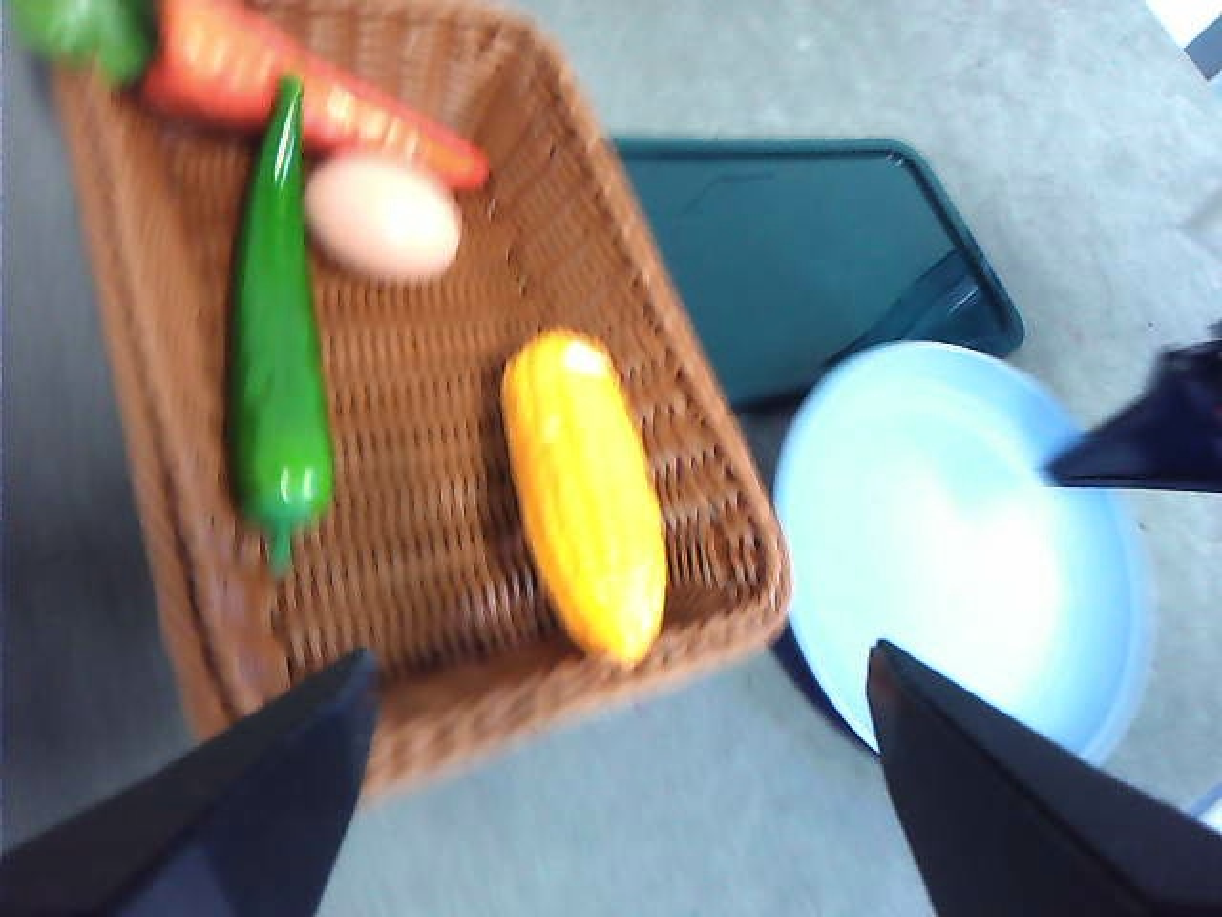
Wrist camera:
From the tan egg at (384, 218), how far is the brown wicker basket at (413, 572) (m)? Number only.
0.133
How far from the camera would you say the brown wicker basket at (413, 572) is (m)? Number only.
0.310
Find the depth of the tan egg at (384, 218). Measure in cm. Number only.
32.8
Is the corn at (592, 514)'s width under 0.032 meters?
Nope.
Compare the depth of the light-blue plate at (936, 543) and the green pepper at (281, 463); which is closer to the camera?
green pepper
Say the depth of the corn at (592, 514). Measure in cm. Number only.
27.4
